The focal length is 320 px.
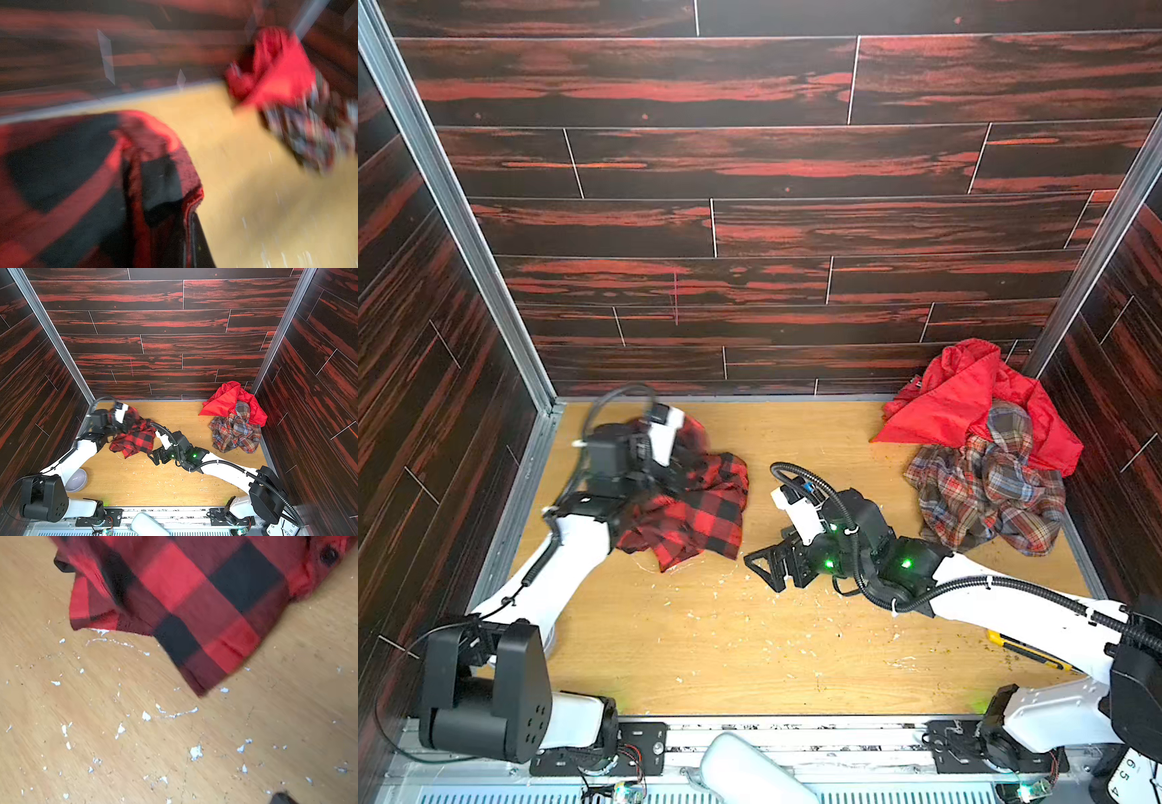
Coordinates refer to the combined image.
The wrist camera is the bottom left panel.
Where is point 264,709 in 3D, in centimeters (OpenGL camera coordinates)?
(6.0, -2.6, -27.4)

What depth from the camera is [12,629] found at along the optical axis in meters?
0.354

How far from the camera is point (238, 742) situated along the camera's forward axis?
27.1cm

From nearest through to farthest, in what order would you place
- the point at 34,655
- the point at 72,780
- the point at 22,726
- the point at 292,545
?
the point at 292,545, the point at 72,780, the point at 22,726, the point at 34,655

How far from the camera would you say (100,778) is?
28.0 centimetres

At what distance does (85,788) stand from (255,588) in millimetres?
208

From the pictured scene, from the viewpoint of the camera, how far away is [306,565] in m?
0.272

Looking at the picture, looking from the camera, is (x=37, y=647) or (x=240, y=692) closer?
(x=240, y=692)

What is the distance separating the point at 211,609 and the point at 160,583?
4.7 centimetres

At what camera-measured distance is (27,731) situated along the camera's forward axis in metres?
0.307

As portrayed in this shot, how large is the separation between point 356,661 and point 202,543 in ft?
0.451

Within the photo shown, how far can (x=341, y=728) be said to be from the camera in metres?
0.262

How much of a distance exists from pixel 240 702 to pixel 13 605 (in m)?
0.283

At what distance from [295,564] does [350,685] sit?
0.296ft

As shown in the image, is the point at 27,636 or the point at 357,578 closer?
the point at 357,578

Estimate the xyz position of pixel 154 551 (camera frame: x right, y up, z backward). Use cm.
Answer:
(-2.1, 9.3, -26.3)

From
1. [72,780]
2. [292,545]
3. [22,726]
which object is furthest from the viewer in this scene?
[22,726]

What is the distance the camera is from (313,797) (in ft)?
0.827

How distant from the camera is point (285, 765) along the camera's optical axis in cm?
26.1

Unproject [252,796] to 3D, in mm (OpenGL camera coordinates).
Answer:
(46, -81, -258)

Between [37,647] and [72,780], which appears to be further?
[37,647]

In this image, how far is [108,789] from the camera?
27.6cm

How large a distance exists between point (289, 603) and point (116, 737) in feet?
0.592
